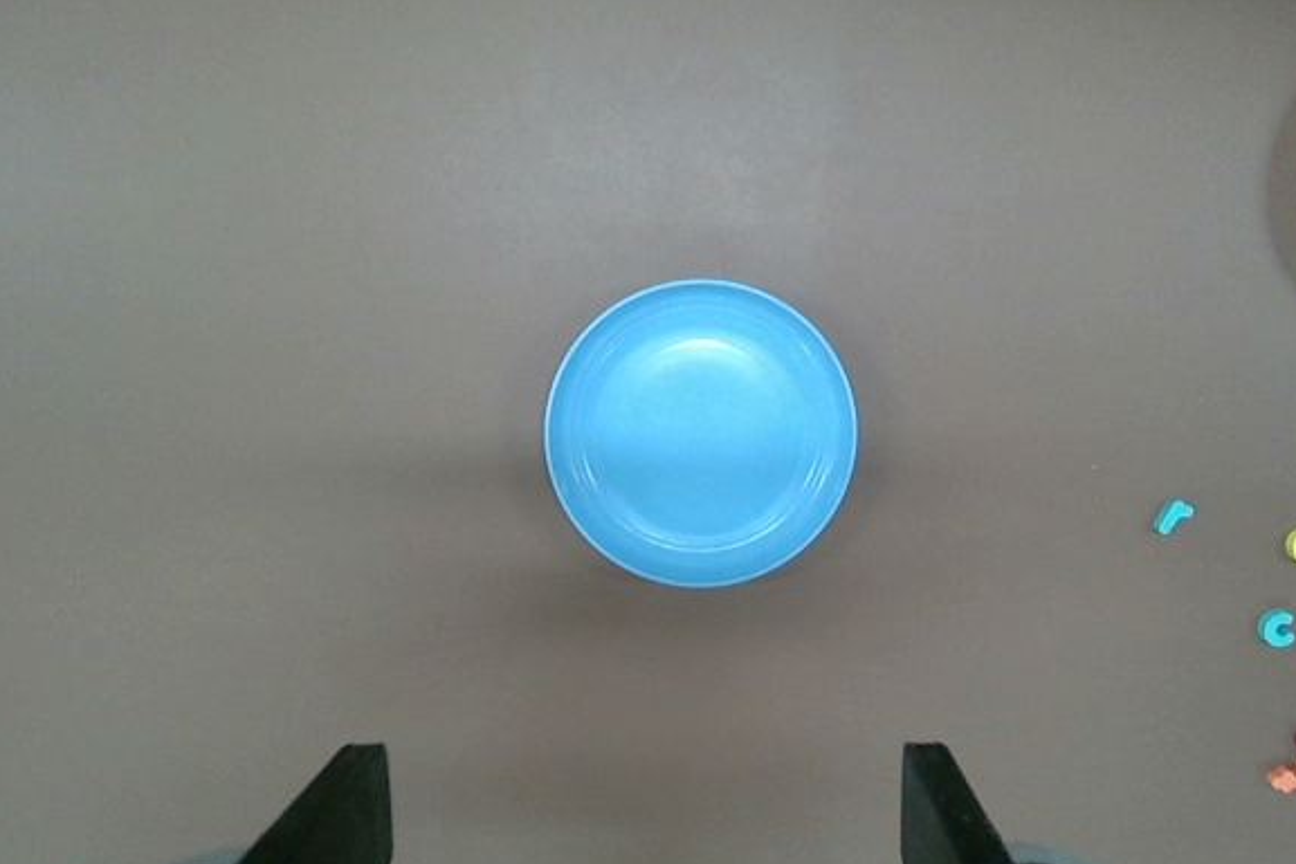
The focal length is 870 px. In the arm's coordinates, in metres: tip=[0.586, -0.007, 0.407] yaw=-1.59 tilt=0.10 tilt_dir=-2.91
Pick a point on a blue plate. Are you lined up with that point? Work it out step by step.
Blue plate: pixel (704, 407)
Spot straight below the gripper: (671, 415)
Gap right in the picture ≈ 0.021 m
Gap up in the picture ≈ 0.004 m
Picture right, in the arm's axes = (cos(yaw), sin(yaw)) = (cos(-1.59), sin(-1.59)) = (-0.019, -1.000)
Picture up, in the arm's axes = (-sin(yaw), cos(yaw)) = (1.000, -0.019)
Move = gap right × picture right + gap up × picture up = 0.021 × (-0.019, -1.000) + 0.004 × (1.000, -0.019) = (0.004, -0.021) m
New position = tip + move = (0.586, -0.007) + (0.004, -0.021) = (0.590, -0.028) m
Length of the move = √(0.004² + (-0.021)²) = 0.021 m
Lined up (within 0.02 m)? 0.021 ≥ 0.02, so no
